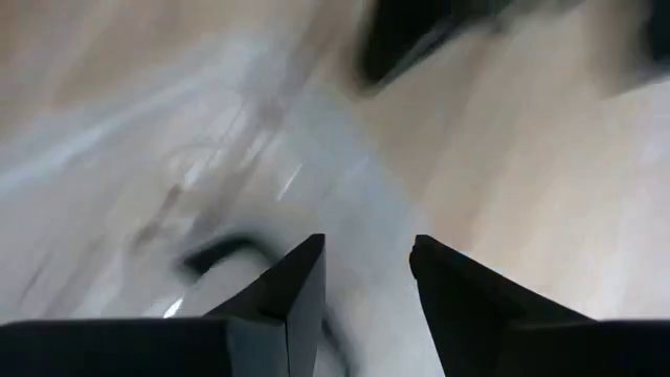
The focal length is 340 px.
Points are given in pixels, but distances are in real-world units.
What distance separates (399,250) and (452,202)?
0.04 m

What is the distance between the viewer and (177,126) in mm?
150

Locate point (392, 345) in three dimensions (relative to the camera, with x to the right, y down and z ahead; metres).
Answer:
(0.027, 0.084, 0.182)

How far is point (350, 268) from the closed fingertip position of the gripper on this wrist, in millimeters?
70

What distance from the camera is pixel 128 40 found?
0.475 feet

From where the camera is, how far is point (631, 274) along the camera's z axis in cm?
24.4

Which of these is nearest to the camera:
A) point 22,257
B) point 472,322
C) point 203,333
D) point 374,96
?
point 203,333

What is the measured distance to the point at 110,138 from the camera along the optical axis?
0.14 m

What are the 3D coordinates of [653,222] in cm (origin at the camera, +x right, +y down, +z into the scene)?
(23.5, 2.5, 25.3)

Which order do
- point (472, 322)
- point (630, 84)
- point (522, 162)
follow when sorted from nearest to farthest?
point (472, 322)
point (522, 162)
point (630, 84)

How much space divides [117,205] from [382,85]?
0.455 ft

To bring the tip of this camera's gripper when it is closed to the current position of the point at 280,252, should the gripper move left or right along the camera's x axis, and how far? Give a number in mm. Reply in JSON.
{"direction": "left", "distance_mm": 40}

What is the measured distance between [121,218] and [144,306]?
0.04m

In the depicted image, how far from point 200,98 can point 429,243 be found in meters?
0.12

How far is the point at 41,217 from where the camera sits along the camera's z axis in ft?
0.44

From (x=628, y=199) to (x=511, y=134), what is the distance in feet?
0.38

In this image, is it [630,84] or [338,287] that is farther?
[630,84]

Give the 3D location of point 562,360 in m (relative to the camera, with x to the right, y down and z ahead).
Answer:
(0.030, 0.023, 0.045)

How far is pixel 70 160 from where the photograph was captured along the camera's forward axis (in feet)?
0.45

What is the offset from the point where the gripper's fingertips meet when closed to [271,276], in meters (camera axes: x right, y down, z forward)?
(-0.026, 0.001, -0.034)

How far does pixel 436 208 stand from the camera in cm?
19.2

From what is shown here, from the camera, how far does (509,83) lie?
21.1cm

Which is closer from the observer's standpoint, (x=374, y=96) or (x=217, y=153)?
(x=217, y=153)

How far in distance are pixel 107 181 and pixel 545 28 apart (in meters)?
0.27

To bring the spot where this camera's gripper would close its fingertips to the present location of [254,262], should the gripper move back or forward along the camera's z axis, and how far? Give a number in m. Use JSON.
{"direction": "forward", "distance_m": 0.050}

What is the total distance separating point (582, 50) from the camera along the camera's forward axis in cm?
23.3
